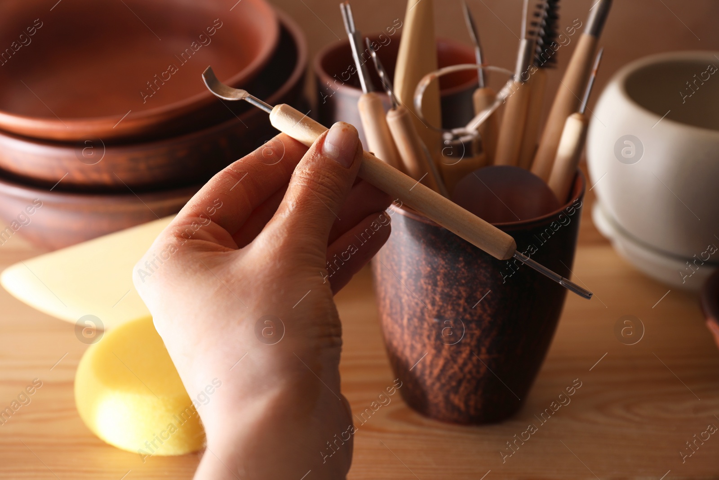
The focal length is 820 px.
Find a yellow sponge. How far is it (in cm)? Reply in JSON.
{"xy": [136, 393], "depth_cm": 36.8}
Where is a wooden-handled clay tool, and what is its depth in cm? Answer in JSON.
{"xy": [397, 185], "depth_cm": 31.8}
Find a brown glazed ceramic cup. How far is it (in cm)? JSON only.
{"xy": [472, 312], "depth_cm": 35.0}
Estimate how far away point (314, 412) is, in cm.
30.3
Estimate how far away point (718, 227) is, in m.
0.417
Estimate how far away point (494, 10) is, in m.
0.543
